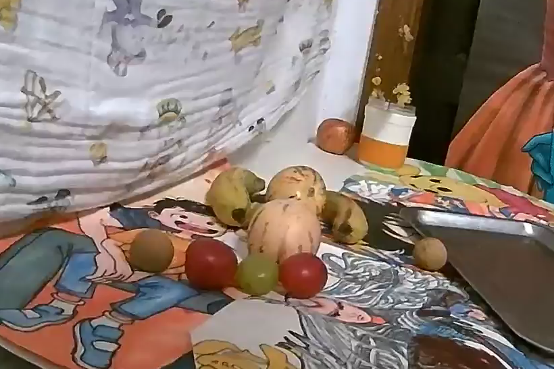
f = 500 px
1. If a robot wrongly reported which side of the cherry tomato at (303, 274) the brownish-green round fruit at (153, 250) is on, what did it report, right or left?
right
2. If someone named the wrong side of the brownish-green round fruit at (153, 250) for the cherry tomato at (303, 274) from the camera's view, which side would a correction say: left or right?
right
